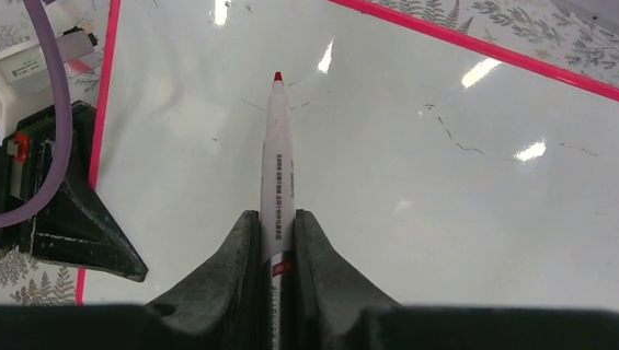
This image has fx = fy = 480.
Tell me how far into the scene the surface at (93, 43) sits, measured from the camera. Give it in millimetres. 290
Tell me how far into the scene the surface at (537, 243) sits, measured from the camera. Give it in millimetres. 284
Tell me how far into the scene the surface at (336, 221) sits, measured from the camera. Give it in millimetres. 297
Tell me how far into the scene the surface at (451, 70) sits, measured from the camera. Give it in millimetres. 249
